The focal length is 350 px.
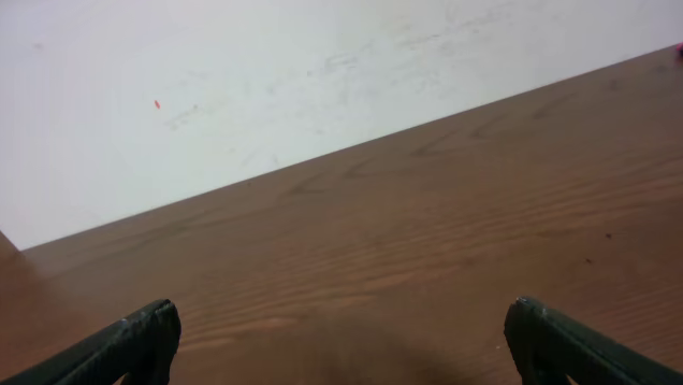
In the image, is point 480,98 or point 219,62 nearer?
point 219,62

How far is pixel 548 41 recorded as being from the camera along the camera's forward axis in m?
0.593

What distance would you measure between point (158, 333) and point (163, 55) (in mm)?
546

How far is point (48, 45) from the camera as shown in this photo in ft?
1.633

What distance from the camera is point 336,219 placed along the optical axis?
0.443 metres

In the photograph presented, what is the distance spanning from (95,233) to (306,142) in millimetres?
404

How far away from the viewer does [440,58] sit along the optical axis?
0.582m

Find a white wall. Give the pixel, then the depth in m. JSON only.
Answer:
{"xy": [267, 74], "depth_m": 0.555}

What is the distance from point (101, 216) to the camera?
625 mm

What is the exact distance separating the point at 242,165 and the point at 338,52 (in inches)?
9.95

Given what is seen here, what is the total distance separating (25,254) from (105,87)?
344mm

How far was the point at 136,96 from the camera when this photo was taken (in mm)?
543

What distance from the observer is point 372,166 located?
0.542m

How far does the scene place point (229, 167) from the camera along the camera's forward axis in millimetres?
617

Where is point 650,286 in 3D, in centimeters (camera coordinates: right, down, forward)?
(23.2, 7.0, 25.7)

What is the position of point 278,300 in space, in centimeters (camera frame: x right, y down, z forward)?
(-6.3, 10.8, 34.9)

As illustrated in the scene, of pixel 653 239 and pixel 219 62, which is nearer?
pixel 653 239

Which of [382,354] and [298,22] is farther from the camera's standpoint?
[298,22]
